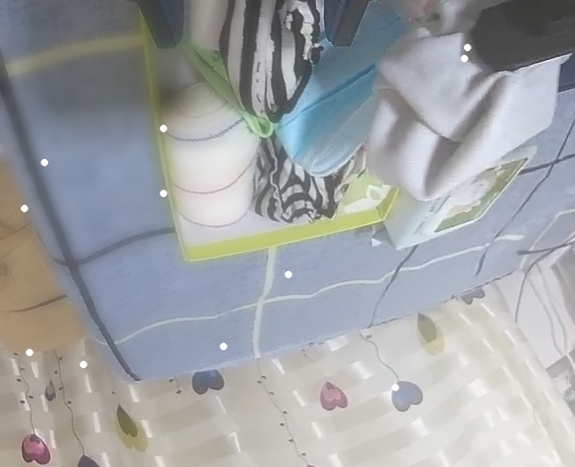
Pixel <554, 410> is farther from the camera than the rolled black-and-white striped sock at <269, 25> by 16.4 inches.
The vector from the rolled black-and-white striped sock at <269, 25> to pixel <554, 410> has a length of 26.4 inches.
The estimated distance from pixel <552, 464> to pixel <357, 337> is 15.2 inches.
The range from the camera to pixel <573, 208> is 21.4 inches.
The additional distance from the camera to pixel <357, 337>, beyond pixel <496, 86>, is 18.9 inches.
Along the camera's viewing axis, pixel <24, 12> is 5.4 inches out.
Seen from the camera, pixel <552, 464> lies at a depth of 20.7 inches.
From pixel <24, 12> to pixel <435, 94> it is 6.2 inches.
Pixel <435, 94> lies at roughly 5.2 inches from the camera.
